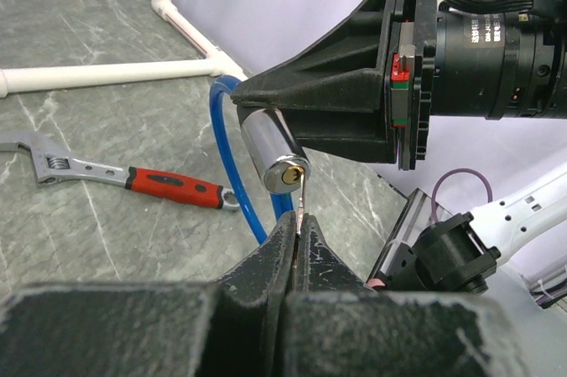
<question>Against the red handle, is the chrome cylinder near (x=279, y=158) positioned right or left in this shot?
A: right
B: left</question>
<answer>A: right</answer>
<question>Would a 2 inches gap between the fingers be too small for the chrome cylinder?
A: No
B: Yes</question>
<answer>A: No</answer>
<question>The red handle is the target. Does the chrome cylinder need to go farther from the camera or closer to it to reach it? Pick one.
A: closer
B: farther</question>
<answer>B: farther</answer>
